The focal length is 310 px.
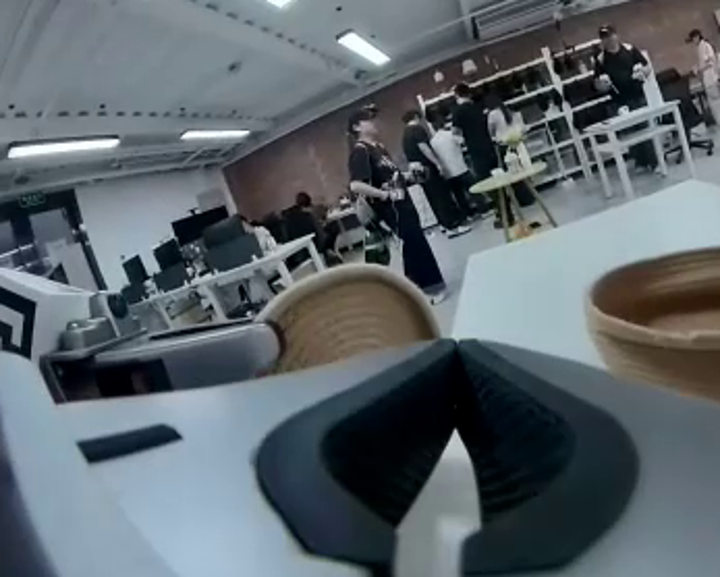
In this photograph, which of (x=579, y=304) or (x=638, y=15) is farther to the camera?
(x=638, y=15)

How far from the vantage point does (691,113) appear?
1.789m

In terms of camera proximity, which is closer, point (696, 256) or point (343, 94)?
point (696, 256)

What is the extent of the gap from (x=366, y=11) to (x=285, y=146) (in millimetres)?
2678

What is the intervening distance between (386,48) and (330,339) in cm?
470.2

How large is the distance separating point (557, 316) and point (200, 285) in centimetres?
367.4

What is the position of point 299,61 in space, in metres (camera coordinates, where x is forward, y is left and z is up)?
(3.271, 0.906, 2.664)

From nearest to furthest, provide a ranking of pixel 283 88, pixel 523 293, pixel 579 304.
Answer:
1. pixel 579 304
2. pixel 523 293
3. pixel 283 88

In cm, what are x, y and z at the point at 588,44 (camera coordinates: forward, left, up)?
(259.5, -298.4, 321.4)

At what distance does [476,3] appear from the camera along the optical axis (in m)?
2.729

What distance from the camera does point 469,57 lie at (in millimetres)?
3446

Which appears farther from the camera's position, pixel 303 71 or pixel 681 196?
pixel 303 71

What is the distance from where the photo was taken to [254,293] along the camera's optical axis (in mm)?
3568

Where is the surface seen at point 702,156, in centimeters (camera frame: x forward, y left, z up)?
(184.3, -359.1, 115.8)

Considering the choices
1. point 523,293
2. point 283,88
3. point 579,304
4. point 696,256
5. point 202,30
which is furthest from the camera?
point 283,88

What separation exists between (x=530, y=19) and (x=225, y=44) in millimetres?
4005

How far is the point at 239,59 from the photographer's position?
9.755 ft

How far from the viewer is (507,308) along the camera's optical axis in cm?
48.2

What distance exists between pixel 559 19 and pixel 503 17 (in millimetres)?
869

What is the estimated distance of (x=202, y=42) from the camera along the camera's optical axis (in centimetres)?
244.1

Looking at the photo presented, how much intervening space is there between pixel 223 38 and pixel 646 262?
12.016ft

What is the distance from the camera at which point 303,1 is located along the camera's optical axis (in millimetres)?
2237

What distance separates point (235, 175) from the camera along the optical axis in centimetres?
538.0
